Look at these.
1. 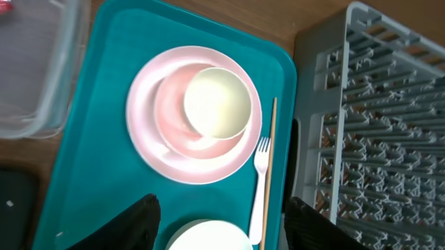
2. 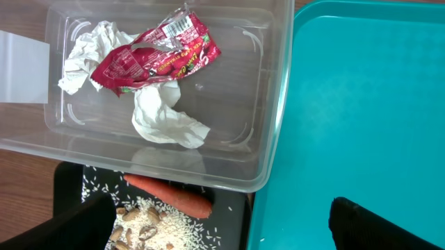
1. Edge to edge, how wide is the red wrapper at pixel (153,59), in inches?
2.3 inches
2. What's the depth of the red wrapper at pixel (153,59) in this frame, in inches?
10.2 inches
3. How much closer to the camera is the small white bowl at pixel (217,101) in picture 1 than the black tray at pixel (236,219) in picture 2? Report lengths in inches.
2.0 inches
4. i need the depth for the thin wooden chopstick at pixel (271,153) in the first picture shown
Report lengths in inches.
14.1 inches
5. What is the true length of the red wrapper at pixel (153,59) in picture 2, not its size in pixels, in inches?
5.0 inches
